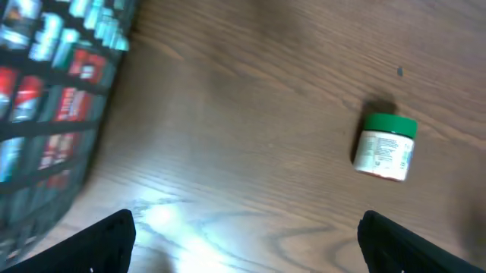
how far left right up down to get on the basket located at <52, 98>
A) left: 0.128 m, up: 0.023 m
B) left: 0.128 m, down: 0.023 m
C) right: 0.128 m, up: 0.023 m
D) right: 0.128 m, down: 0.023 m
A

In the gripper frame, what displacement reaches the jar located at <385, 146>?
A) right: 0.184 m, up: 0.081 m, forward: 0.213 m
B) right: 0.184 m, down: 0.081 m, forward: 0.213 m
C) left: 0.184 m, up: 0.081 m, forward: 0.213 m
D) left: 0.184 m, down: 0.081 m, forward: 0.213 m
B

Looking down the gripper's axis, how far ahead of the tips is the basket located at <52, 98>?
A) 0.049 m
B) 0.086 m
B

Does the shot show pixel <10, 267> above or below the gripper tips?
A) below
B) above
A

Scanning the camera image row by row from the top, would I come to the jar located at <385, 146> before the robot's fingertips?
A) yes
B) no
A

